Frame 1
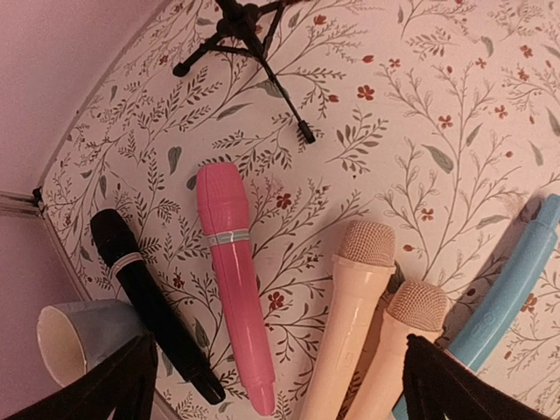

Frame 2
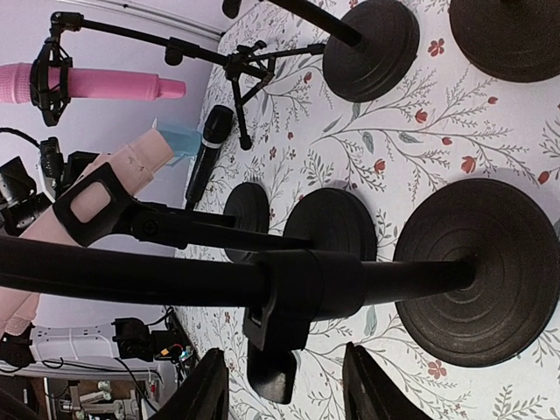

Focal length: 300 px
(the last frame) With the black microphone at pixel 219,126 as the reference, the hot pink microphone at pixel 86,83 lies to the left in the picture.
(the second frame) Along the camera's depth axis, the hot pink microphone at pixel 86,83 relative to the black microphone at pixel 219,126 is closer.
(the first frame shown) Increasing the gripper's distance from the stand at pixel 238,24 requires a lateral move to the right.
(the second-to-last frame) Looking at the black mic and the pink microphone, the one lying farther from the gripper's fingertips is the black mic.
